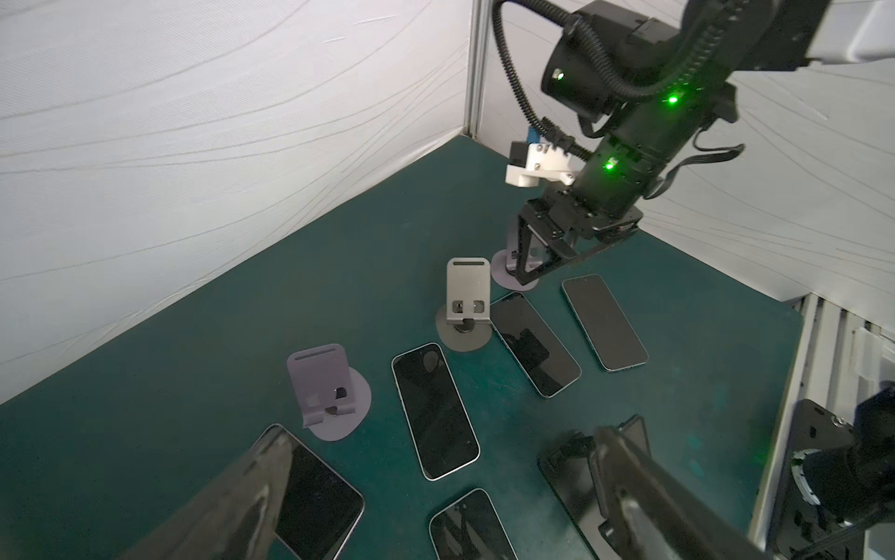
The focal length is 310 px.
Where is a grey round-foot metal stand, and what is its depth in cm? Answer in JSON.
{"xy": [467, 341], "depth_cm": 45.7}
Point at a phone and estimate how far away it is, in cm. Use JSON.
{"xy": [443, 434], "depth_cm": 38.2}
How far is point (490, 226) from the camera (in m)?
0.599
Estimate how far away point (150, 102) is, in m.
0.363
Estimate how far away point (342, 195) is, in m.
0.637
